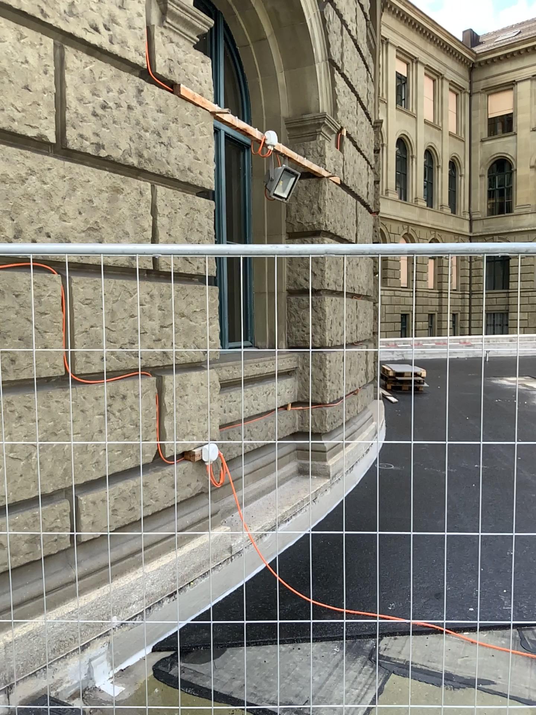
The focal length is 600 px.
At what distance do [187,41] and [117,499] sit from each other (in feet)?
8.49

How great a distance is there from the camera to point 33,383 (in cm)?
228

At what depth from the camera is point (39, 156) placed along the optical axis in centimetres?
256

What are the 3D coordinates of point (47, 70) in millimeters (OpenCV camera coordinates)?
(-954, -1228, 2566)

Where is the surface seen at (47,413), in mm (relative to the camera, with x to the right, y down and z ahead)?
(-968, 253, 2604)

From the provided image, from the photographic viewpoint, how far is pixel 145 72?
121 inches

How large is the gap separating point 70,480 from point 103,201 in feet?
4.26

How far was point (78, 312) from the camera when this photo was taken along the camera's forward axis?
266 cm

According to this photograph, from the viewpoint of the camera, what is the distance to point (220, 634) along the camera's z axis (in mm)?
3135

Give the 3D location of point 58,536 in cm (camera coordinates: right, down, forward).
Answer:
(-93, 80, 263)

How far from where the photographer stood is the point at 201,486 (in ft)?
11.6

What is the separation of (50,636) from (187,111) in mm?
2694

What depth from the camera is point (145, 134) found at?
3061mm

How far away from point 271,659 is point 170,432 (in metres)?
1.23

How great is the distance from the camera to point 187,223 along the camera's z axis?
3.40 meters

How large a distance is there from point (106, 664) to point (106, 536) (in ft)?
1.91

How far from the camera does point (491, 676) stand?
112 inches
